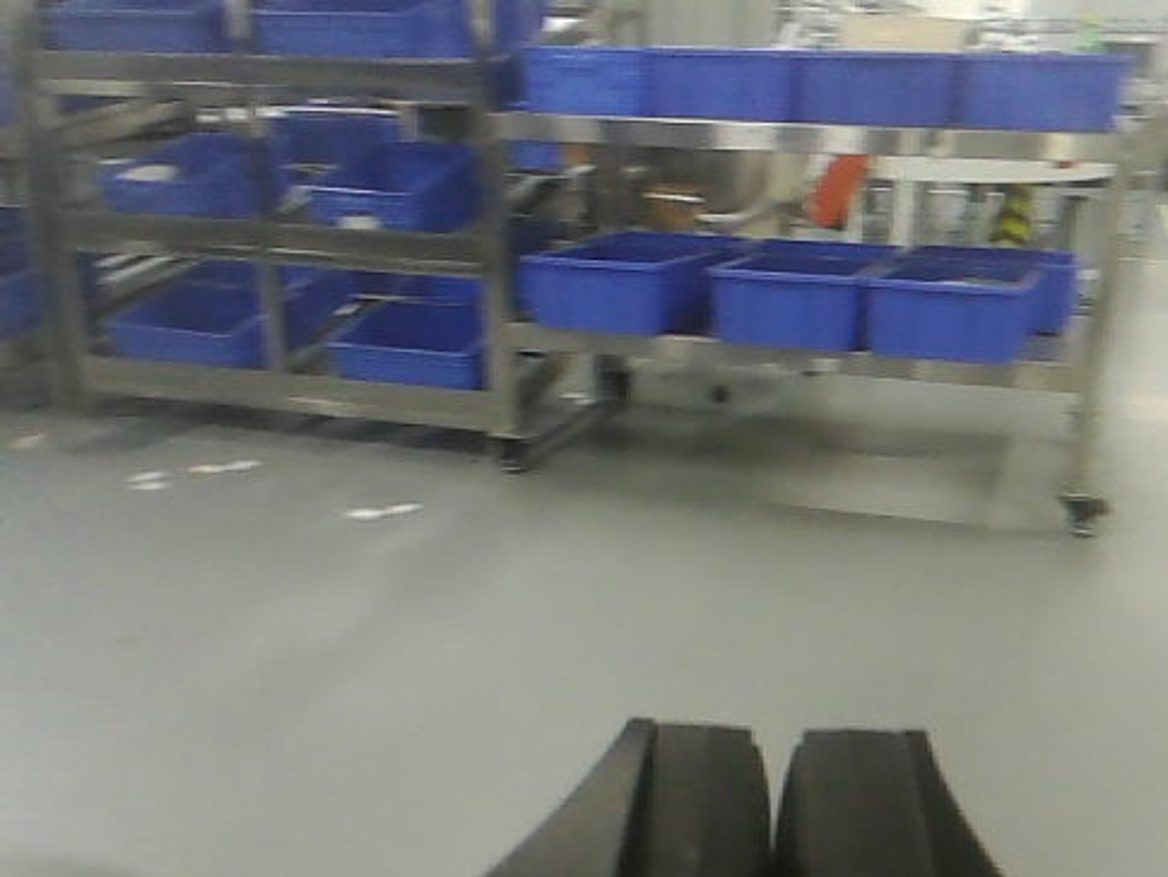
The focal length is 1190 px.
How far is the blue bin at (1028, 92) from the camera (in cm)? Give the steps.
Physical size ≈ 32.3 cm
Opposite edges: (962, 92), (1121, 92)
Size in pixels = 1121 - 962 = 159 px
Depth = focal length × physical size / size in pixels = 1190 × 32.3 / 159 = 241.7 cm
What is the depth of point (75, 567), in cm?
250.3
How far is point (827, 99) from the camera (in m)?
2.631
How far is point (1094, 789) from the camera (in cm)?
177.7
